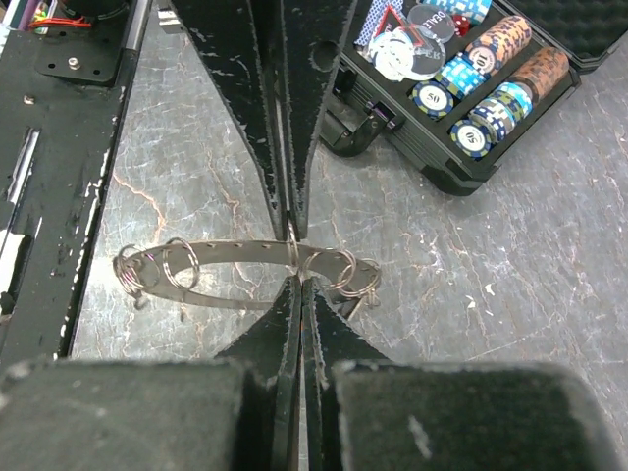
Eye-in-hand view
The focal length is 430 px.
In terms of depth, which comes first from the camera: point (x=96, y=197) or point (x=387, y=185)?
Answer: Point (x=96, y=197).
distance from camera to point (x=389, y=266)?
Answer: About 39 centimetres.
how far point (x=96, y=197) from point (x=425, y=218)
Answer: About 30 centimetres.
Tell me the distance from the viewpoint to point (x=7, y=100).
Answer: About 37 centimetres.
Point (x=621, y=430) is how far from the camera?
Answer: About 37 centimetres.
